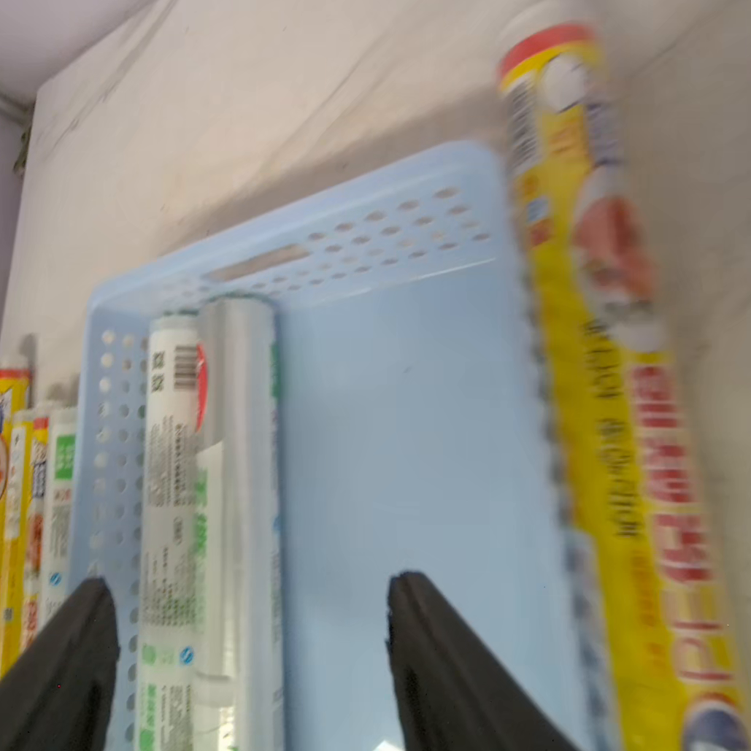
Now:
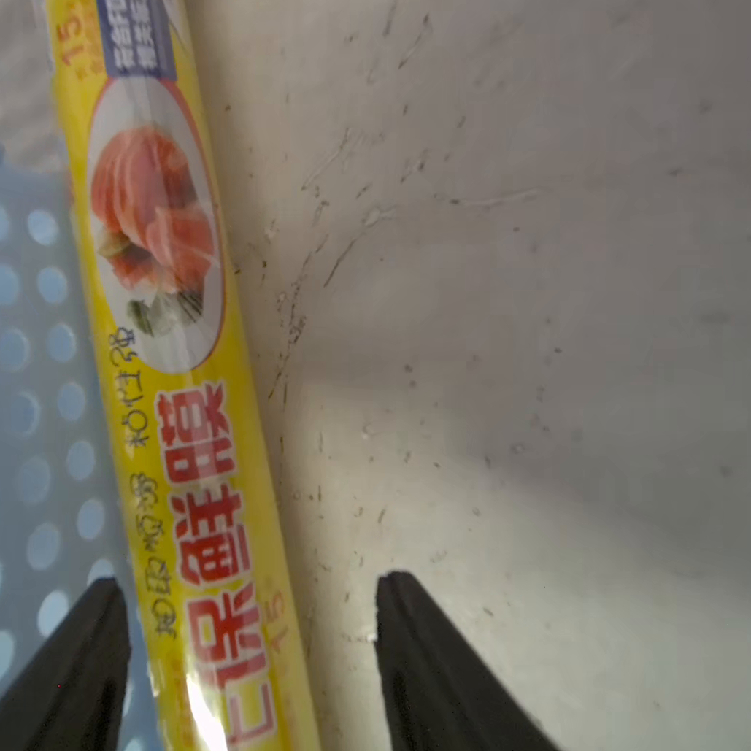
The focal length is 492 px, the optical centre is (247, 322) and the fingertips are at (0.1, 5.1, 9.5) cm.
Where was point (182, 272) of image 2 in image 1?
[641, 287]
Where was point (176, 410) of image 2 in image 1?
[647, 377]
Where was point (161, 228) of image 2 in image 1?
[626, 259]
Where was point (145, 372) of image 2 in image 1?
[619, 349]
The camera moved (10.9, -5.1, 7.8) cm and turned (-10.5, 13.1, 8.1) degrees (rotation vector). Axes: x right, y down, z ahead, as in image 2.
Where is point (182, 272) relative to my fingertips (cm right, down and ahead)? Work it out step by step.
In image 1: (641, 287)
Lens distortion: small
Without the rotation = (641, 287) rotated by (10.5, -13.1, -8.1) degrees = (480, 162)
Parallax in x = 480 - 182 = 298 px
Pixels from centre = 480 - 247 = 233 px
Depth = (focal length * move right - pixels from centre * move ahead) / parallax = (492 * 10.9 - 233 * 7.8) / 298 = (5362.8 - 1817.4) / 298 = 3545.4 / 298 = 11.9 cm
Right of the camera = (x - centre x) * depth / focal length = (182 - 247) * 11.9 / 492 = -1.6 cm
Down from the camera = (y - centre y) * depth / focal length = (272 - 322) * 11.9 / 492 = -1.2 cm
Offset = (right, down, depth) - fingertips = (-1.6, -1.2, 11.9) - (0.1, 5.1, 9.5) = (-1.7, -6.3, 2.4) cm
Would the fingertips close on that exact spot? no
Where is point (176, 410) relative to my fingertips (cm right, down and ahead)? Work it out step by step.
In image 1: (647, 377)
Lens distortion: small
Without the rotation = (647, 377) rotated by (10.5, -13.1, -8.1) degrees = (486, 243)
Parallax in x = 486 - 176 = 310 px
Pixels from centre = 486 - 247 = 239 px
Depth = (focal length * move right - pixels from centre * move ahead) / parallax = (492 * 10.9 - 239 * 7.8) / 310 = (5362.8 - 1864.2) / 310 = 3498.6 / 310 = 11.3 cm
Right of the camera = (x - centre x) * depth / focal length = (176 - 247) * 11.3 / 492 = -1.6 cm
Down from the camera = (y - centre y) * depth / focal length = (410 - 322) * 11.3 / 492 = 2.0 cm
Offset = (right, down, depth) - fingertips = (-1.6, 2.0, 11.3) - (0.1, 5.1, 9.5) = (-1.7, -3.1, 1.8) cm
Would the fingertips close on that exact spot? no
